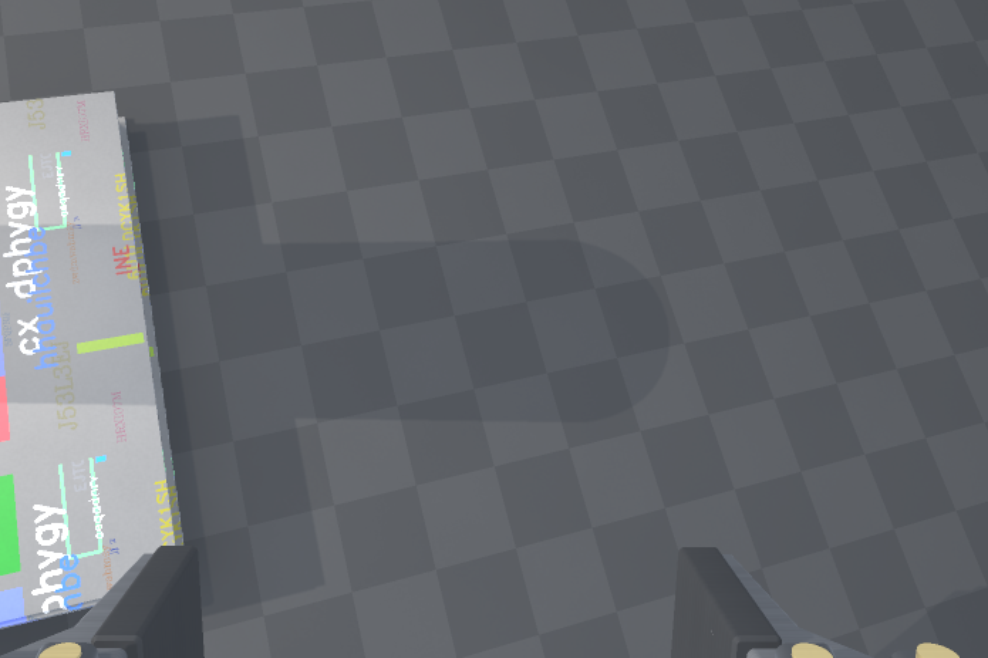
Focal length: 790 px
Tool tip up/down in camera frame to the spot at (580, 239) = up
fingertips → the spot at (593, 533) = 0.09 m
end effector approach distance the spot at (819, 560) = 0.08 m
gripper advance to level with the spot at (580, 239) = 0.11 m
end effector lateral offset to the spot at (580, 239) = right by 0.04 m
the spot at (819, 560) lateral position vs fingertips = right by 0.10 m
